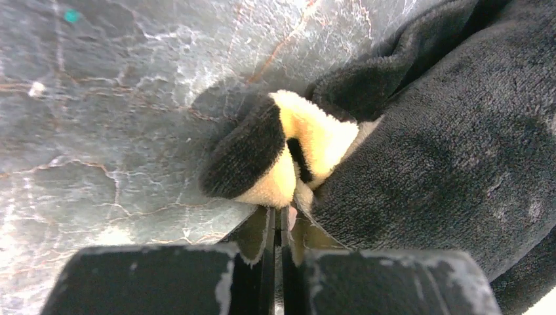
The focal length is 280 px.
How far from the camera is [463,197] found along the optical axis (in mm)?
123

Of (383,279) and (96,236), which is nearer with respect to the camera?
(383,279)

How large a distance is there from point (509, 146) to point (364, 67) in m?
0.073

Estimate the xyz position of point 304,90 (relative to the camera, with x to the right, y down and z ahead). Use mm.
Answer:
(10, -30, 125)

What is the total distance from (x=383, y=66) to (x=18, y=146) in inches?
5.45

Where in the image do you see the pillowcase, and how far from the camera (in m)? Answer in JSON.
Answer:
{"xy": [288, 164], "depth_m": 0.120}

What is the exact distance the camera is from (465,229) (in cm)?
12.3

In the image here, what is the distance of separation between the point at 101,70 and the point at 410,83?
14.8 cm

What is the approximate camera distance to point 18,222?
0.255 ft

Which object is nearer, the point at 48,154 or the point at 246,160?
the point at 48,154

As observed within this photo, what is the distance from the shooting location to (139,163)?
9.2cm

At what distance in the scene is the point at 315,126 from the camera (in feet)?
0.381

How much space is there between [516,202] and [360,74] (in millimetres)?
90

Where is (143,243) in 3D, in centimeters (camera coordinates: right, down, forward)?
(-5.5, 3.4, 11.3)

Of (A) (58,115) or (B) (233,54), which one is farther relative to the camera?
(B) (233,54)

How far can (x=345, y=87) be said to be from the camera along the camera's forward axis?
132 mm

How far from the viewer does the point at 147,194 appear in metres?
0.101

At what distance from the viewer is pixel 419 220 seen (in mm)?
123
